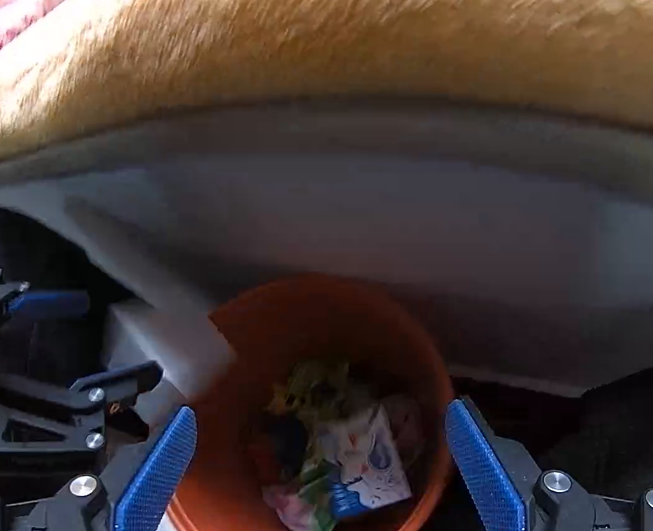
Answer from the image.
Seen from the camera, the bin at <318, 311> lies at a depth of 31.9 cm.
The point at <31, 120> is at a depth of 15.2 cm.
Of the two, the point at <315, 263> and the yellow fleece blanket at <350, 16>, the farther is the point at <315, 263>.
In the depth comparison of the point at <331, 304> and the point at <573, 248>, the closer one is the point at <573, 248>.
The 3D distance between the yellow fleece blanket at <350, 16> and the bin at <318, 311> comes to 25.5 cm.
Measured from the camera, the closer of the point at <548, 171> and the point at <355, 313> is the point at <548, 171>.
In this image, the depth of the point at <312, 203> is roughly 20.3 cm.
